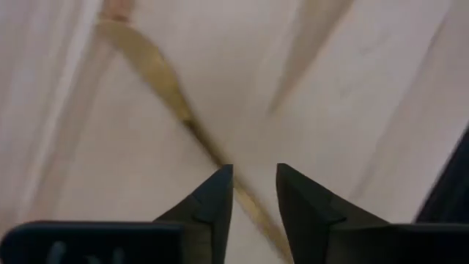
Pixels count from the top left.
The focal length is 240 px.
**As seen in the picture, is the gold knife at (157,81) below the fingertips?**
nope

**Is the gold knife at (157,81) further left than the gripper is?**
yep

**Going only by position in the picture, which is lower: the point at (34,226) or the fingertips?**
the point at (34,226)

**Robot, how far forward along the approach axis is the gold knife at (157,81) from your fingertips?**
roughly 0.031 m

